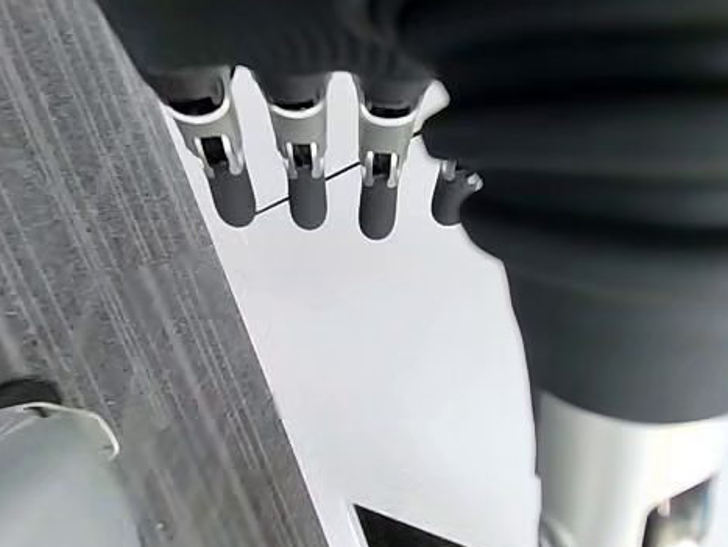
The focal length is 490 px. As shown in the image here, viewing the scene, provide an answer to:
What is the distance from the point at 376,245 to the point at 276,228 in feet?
0.55

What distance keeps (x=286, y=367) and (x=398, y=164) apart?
0.58m

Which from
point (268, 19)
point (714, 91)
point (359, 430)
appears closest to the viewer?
point (714, 91)

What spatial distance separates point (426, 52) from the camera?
63mm

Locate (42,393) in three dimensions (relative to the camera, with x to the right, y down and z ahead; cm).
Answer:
(-36.0, 13.6, 55.0)

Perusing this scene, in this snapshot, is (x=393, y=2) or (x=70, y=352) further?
(x=70, y=352)

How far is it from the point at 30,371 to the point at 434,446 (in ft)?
1.49

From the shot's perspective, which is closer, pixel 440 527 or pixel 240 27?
pixel 240 27

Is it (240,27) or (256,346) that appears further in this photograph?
(256,346)

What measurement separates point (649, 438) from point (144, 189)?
2.249 feet

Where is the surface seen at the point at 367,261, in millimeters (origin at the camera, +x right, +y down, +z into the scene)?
(2, -12, 494)

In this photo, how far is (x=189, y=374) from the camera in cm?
65.0

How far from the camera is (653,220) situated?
0.05m

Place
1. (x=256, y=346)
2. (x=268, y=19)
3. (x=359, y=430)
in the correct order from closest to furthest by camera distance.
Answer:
(x=268, y=19) < (x=359, y=430) < (x=256, y=346)

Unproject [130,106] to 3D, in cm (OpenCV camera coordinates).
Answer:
(-29.7, -20.9, 65.5)

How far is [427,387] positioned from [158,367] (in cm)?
36.0

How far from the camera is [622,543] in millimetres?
65

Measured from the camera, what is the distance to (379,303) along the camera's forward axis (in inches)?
19.68

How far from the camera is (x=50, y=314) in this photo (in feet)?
1.87

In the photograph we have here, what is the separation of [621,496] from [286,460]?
71.7cm

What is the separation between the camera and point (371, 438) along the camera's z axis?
59.2cm

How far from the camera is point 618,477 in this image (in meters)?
0.06

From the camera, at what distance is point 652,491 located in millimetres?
61
